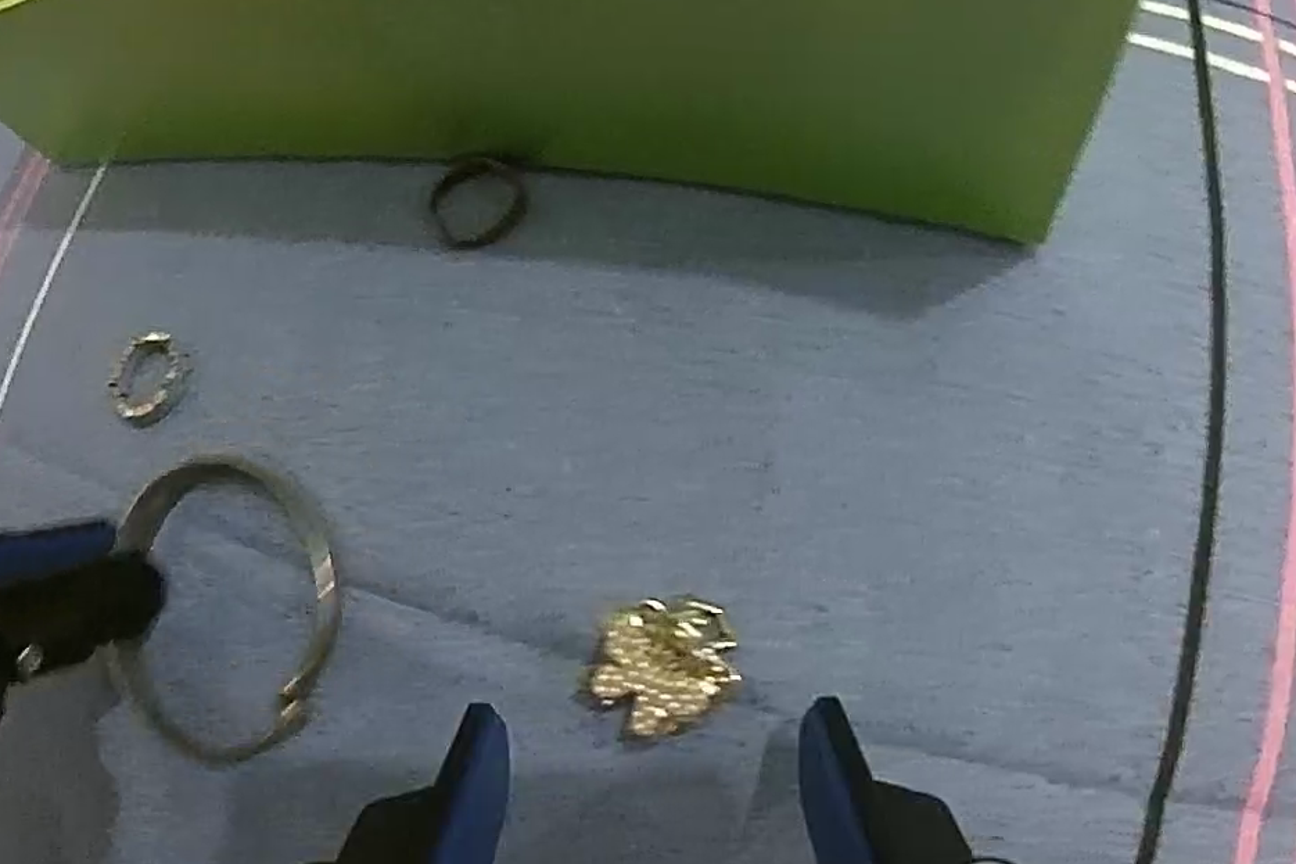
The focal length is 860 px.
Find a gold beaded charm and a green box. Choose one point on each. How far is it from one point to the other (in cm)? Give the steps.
Gold beaded charm: at (667, 664), depth ≈ 13.7 cm
Green box: at (605, 38), depth ≈ 12.2 cm
Difference in the image plane ≈ 10.1 cm
Depth difference = 13.7 - 12.2 = 1.5 cm
Straight-line distance = sqrt(difference in the image plane^2 + depth difference^2) = sqrt(10.1^2 + 1.5^2) = 10.2 cm
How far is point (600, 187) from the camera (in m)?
0.166
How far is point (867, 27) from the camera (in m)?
0.105
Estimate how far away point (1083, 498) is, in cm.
13.6
